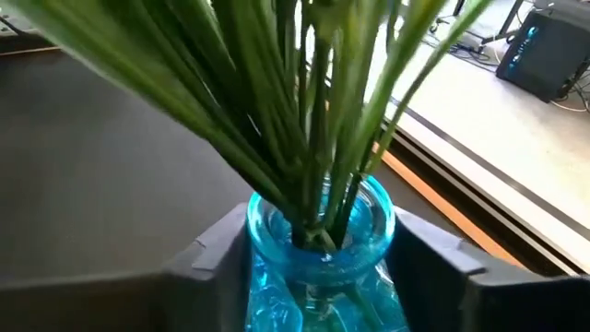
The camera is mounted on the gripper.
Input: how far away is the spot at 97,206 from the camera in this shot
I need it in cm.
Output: 24.3 centimeters
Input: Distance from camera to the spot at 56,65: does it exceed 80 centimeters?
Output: No
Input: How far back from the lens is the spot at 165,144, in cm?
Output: 30.4 centimeters
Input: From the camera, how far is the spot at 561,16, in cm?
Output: 224.2 centimeters
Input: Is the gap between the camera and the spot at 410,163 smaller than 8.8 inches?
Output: No
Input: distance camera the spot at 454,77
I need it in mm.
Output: 2595 millimeters
